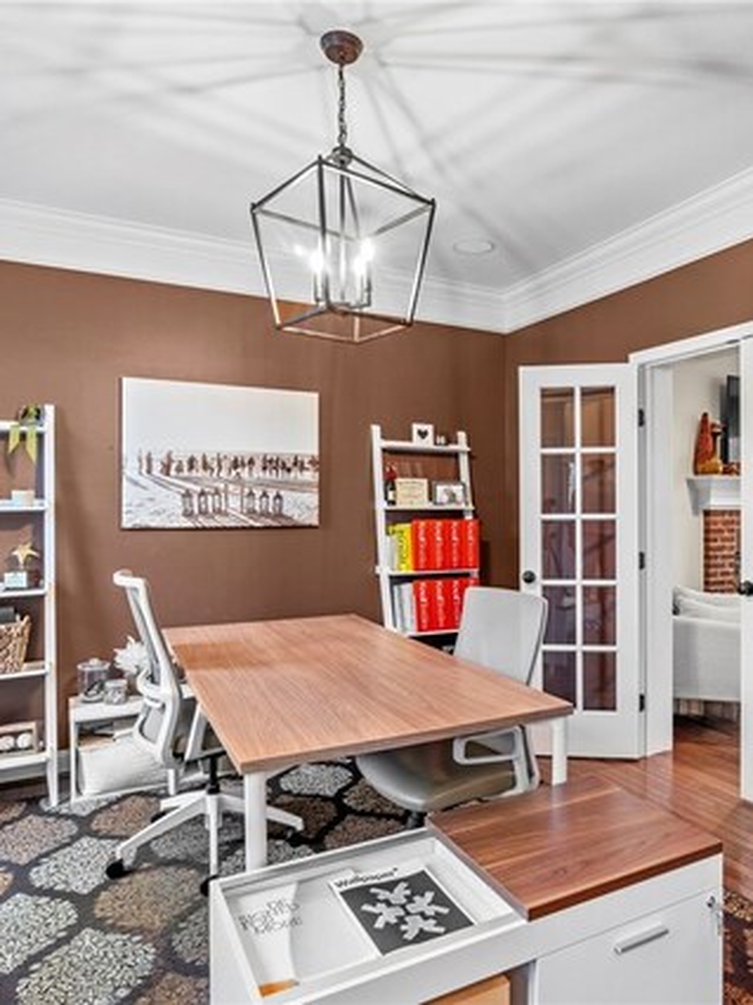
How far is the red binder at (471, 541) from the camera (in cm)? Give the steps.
Opposite edges: (469, 517), (471, 570)
Physical size ≈ 30.5 cm
Apparent size = √((471 − 469)² + (570 − 517)²) = 53 px
Focal length ≈ 710 px
Distance from the camera = focal length × physical size ÷ apparent size = 710 × 30.5 ÷ 53 = 408.6 cm
